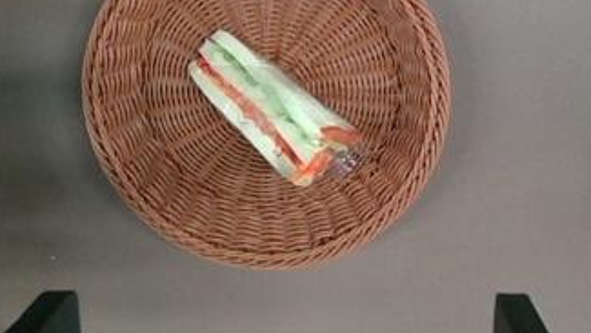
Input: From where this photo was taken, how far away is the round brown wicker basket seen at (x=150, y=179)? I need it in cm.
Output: 59.7 centimetres
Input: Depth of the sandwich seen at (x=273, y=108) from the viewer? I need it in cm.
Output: 52.3 centimetres
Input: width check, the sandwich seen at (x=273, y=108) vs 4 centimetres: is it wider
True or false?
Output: True
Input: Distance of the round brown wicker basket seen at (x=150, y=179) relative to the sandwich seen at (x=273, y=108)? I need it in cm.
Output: 14.9 centimetres
